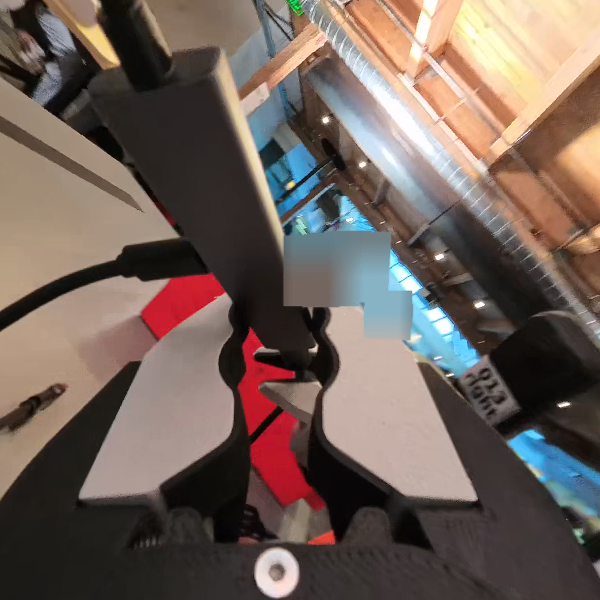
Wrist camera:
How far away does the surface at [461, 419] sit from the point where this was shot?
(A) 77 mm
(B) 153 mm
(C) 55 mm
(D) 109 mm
(A) 77 mm
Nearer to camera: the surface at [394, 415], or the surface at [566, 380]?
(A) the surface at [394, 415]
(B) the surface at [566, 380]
(A) the surface at [394, 415]
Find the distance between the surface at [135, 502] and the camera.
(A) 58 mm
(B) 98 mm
(A) 58 mm
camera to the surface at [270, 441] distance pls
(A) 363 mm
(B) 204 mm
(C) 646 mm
(A) 363 mm
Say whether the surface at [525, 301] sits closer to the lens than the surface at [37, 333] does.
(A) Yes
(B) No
(B) No
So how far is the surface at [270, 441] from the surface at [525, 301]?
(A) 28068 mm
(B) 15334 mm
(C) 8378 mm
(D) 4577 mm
(D) 4577 mm
